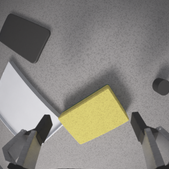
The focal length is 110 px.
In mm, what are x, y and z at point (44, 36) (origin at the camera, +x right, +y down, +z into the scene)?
(-76, -89, 185)

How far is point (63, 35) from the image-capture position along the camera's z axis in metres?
0.187

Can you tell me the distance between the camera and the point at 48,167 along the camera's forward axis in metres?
0.270

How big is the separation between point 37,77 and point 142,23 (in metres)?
0.226

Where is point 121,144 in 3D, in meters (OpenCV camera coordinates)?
(0.079, 0.133, 0.211)

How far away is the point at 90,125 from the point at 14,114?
0.663 ft

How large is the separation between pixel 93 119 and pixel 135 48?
143 millimetres

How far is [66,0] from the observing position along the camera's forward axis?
0.172 meters

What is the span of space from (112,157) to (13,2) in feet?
1.522

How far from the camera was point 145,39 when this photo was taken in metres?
0.164

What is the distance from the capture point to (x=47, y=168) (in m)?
0.273

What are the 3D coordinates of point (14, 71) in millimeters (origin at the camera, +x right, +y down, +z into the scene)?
(-160, -29, 216)

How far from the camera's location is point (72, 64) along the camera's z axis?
0.195 metres

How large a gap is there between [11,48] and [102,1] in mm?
209

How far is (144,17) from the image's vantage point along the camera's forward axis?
155 millimetres

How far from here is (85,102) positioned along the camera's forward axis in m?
0.173

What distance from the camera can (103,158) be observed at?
8.93 inches
